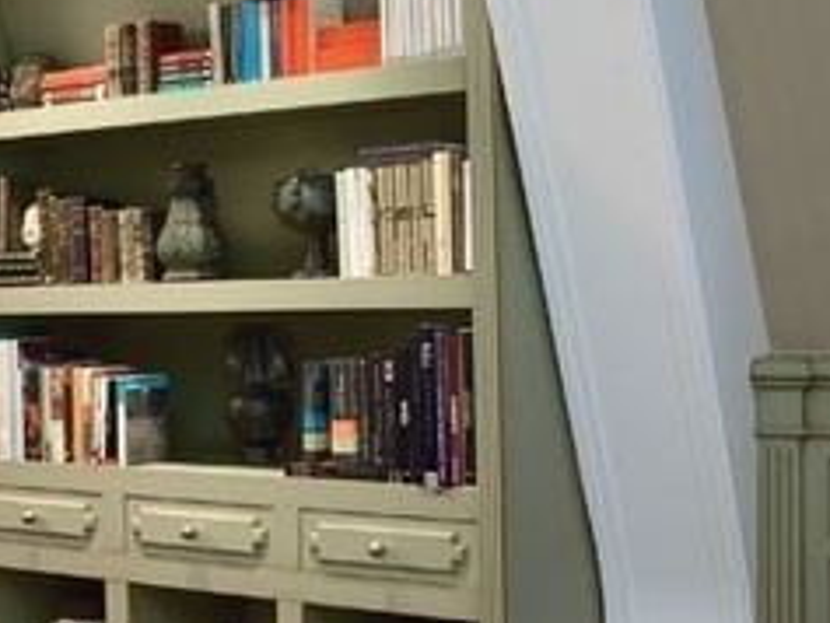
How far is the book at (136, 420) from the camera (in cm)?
388.3
